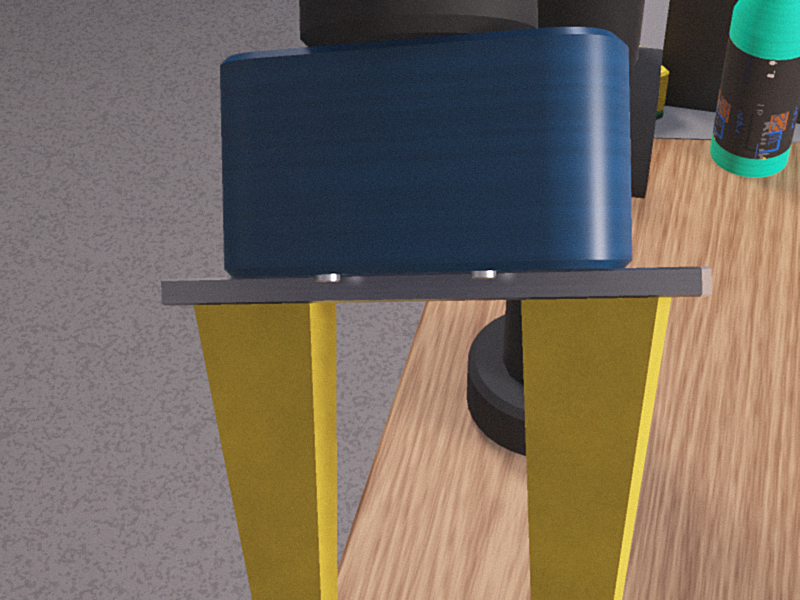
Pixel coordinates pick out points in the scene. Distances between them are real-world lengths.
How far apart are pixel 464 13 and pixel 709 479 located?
0.528 metres

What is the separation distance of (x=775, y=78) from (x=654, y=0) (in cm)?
23.3

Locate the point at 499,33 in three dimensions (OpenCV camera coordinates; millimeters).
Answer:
(20, -53, 290)

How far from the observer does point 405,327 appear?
69.97 inches

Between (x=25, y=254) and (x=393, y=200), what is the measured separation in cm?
165.5

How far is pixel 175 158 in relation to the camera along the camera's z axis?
6.642 ft

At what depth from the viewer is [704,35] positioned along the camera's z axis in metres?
0.969

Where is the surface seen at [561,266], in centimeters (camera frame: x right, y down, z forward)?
(3.2, -0.7, 28.7)

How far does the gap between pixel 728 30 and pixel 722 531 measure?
369 millimetres

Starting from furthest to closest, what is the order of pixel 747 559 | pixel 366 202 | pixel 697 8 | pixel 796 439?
pixel 697 8 > pixel 796 439 > pixel 747 559 > pixel 366 202

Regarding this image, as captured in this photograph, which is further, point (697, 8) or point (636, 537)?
point (697, 8)

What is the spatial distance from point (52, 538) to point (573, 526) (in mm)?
1331

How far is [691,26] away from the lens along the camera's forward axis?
96.7 centimetres

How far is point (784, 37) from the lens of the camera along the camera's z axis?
0.882m

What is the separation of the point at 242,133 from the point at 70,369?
1470 mm

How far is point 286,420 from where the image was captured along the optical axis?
0.318 m

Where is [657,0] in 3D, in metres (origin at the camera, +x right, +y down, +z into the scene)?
(0.195, -0.227, 1.112)

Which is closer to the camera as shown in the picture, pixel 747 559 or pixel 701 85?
pixel 747 559

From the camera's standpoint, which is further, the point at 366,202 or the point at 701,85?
the point at 701,85

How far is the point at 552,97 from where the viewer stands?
28.6cm

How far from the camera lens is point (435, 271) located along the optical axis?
29.6 centimetres

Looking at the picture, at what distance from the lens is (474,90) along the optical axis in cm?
29.1

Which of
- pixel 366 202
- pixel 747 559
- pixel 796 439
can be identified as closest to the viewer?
pixel 366 202
